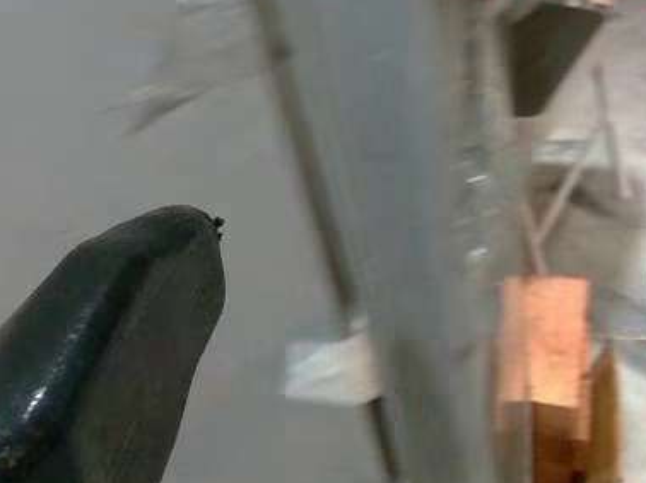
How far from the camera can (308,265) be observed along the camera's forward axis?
0.724ft

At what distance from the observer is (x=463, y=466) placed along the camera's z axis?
288 mm

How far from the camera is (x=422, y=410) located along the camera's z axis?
0.262 meters

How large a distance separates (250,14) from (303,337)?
0.118 metres

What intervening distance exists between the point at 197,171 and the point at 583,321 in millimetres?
736

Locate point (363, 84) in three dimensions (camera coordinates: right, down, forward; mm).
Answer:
(10, -40, 174)

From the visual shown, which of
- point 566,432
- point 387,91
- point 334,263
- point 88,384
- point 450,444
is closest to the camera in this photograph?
point 88,384

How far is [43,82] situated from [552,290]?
0.781 m

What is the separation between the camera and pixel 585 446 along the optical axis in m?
0.801

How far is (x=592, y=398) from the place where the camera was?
923mm

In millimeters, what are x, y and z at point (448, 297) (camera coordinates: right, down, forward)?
(41, 19, 226)

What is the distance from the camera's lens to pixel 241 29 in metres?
0.169

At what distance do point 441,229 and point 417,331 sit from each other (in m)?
0.043

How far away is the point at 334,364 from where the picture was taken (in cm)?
25.3

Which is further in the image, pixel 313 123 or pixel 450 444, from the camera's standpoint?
pixel 450 444

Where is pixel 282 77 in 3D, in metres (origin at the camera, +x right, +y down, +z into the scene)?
(-0.010, -0.041, 0.176)

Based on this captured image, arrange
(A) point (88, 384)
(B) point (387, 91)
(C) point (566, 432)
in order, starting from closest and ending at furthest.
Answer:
(A) point (88, 384) → (B) point (387, 91) → (C) point (566, 432)

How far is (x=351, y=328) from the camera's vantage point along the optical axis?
23.8 cm

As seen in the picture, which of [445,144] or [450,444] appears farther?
[450,444]

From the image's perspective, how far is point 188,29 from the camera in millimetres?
172

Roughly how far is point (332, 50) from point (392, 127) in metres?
0.026

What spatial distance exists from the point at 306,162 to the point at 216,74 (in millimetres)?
34

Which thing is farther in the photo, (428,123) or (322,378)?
(322,378)
